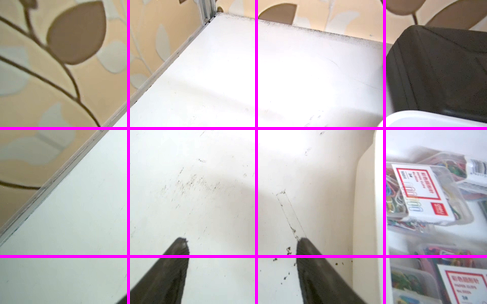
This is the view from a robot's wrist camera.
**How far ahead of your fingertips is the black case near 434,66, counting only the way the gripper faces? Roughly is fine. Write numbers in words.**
nineteen centimetres

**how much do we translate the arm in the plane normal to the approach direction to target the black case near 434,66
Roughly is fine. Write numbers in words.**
twenty-six centimetres right / eight centimetres up

